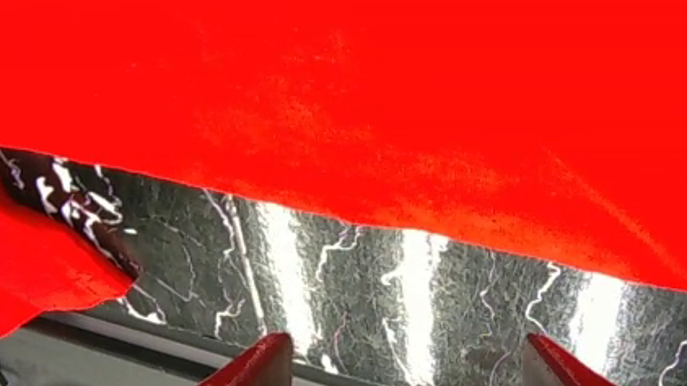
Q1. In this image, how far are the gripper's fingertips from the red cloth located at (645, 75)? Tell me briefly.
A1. About 9.1 cm.

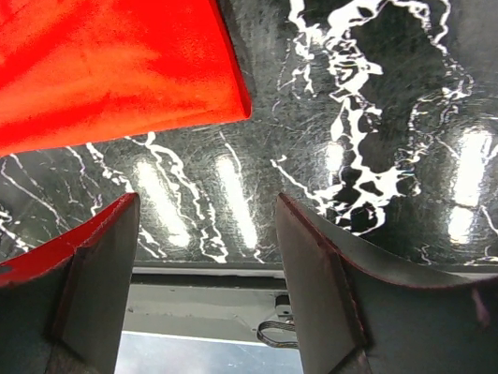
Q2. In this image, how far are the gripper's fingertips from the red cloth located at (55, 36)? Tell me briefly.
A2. About 12.6 cm.

